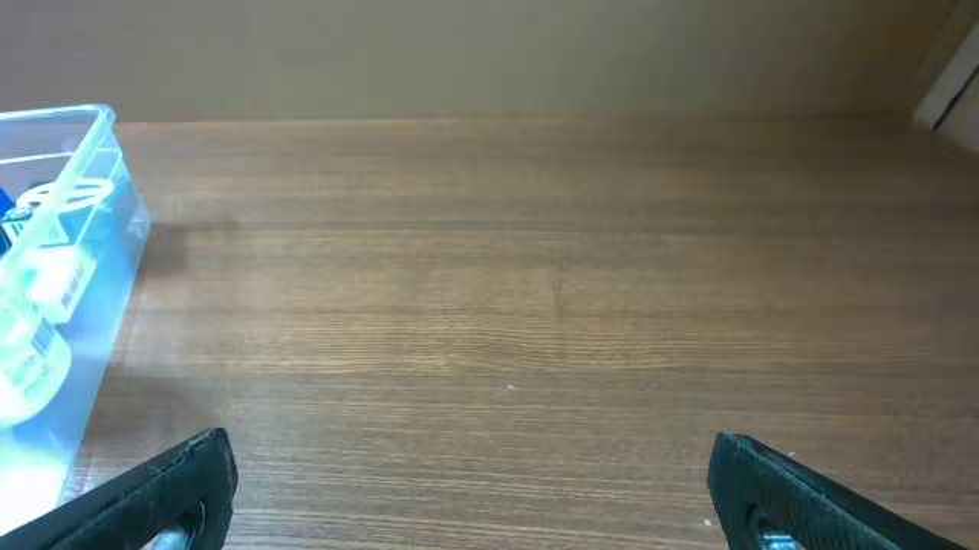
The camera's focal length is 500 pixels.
**Question:** what's the forward distance to the container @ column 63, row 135 from the fingertips along the gripper's axis
In centimeters, please.
**Answer:** 29.9 centimeters.

**Question:** How far does the container sit to either side of the jaws in centimeters?
**Answer:** 31.4 centimeters to the left, roughly.

**Question:** how far up or down should you move the gripper, in its own frame, to line up on the container in centimeters?
**Answer:** That's 1.3 centimeters up, gripper frame.

